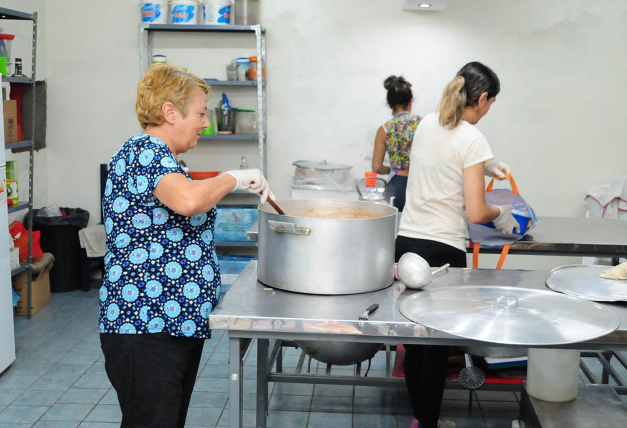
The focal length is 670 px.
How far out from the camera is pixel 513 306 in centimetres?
178

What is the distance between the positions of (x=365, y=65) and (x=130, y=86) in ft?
5.91

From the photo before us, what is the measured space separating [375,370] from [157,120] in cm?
217

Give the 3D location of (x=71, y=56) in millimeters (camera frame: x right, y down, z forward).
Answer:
(-1844, -1197, 5117)

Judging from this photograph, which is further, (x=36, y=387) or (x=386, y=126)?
(x=386, y=126)

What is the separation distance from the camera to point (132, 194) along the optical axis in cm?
175

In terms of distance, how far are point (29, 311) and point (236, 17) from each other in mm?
2470

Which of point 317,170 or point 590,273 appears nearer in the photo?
point 590,273

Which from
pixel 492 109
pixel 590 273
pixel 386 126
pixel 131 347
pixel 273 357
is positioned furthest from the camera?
pixel 492 109

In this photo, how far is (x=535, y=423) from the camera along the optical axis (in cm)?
229

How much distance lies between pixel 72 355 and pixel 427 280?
8.02 feet

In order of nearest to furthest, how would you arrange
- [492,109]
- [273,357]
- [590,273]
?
[590,273] < [273,357] < [492,109]

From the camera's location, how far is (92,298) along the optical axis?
478 cm

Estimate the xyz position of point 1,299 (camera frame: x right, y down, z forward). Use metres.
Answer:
(-1.54, 0.42, 3.31)

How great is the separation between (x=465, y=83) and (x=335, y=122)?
2.70 meters

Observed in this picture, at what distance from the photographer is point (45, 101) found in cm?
516

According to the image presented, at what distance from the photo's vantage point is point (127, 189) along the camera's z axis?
1748 mm

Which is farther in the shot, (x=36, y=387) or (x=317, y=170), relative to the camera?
(x=317, y=170)

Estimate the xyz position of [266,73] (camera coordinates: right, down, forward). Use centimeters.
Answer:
(-36, -106, 509)

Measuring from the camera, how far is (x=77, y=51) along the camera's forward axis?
5.11 m

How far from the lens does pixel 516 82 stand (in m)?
5.03

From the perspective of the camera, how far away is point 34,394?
3.19m

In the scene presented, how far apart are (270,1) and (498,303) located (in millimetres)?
3767
